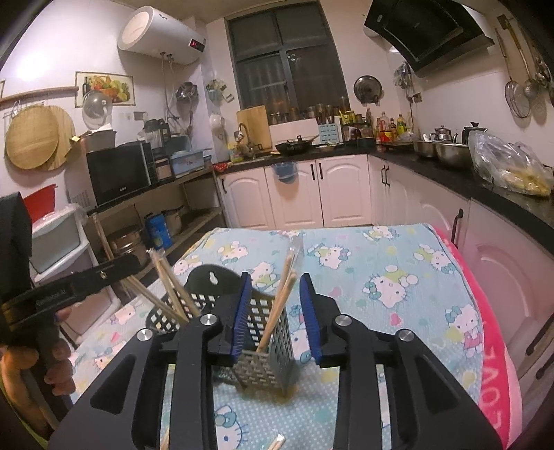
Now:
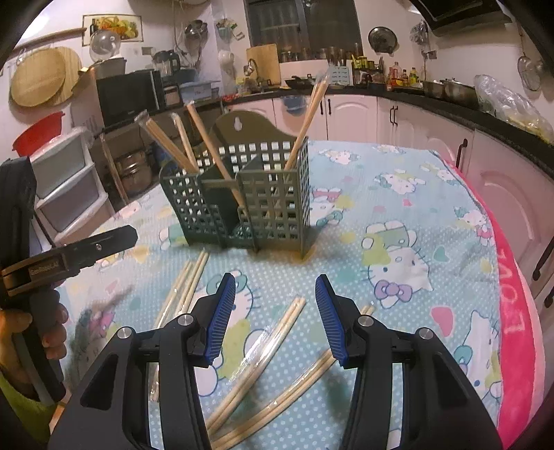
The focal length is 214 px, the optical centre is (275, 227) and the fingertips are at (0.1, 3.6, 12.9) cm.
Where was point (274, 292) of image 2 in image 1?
[260, 429]
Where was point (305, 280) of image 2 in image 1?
[286, 420]
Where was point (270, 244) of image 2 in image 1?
[255, 385]
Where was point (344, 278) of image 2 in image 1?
[321, 418]
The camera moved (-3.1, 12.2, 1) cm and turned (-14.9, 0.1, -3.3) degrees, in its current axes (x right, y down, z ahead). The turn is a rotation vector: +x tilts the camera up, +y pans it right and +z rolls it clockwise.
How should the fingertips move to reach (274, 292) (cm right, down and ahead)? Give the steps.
In image 1: (260, 429)
Lens distortion: too large to triangulate
Estimated depth ≈ 21.1 cm
Right of the camera ≈ -0.1 cm
Down from the camera ≈ 6.7 cm
From the fingertips = (right, down, depth) − fingertips = (-0.1, 6.7, 21.1) − (0.1, 3.6, 12.9) = (-0.2, 3.1, 8.2) cm
Is that point where the fingertips would close? no
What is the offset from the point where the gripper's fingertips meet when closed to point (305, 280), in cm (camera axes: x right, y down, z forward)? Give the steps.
In image 1: (286, 420)
Lens distortion: too large to triangulate
Estimated depth ≈ 21.8 cm
Right of the camera ≈ 3.1 cm
Down from the camera ≈ 5.6 cm
From the fingertips = (right, down, depth) − fingertips = (3.1, 5.6, 21.8) − (0.1, 3.6, 12.9) = (3.0, 2.0, 8.9) cm
Is that point where the fingertips would close? no
